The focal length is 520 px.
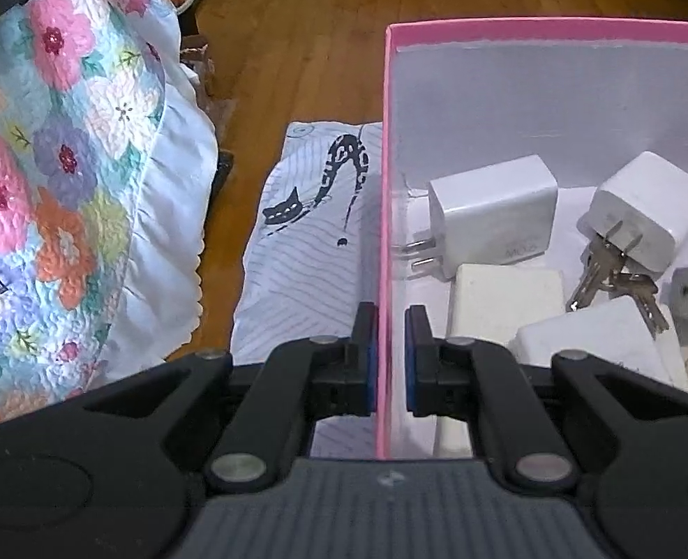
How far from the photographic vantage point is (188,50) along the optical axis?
4.193 ft

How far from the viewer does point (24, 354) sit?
67.5 centimetres

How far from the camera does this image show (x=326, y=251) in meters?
0.284

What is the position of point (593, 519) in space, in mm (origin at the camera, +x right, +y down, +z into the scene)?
(29, 30, 52)

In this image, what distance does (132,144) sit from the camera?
87.4 cm

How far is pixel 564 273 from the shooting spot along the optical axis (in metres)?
0.247

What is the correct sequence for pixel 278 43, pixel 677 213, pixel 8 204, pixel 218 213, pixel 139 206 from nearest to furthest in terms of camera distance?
pixel 677 213
pixel 8 204
pixel 139 206
pixel 218 213
pixel 278 43

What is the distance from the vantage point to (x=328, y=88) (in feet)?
4.433

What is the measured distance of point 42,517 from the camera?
52 millimetres

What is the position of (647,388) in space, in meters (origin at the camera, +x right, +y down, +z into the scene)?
(0.052, 0.021, 0.078)

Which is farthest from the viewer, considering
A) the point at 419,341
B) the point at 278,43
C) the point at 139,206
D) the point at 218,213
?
the point at 278,43

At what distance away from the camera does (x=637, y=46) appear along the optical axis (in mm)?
191

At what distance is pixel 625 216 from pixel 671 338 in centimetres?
6.6

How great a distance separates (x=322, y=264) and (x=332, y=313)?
0.033 metres

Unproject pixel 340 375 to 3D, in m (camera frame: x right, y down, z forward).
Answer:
(-0.001, 0.019, 0.101)

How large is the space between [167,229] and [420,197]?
2.580 feet

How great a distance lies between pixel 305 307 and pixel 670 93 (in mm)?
215

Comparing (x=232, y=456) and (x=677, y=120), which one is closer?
(x=232, y=456)

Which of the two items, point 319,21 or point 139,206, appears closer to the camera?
point 139,206

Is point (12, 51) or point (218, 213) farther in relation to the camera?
point (218, 213)

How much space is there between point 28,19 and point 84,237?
1.194 ft

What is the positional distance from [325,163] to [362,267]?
8.5cm

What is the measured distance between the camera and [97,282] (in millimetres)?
785
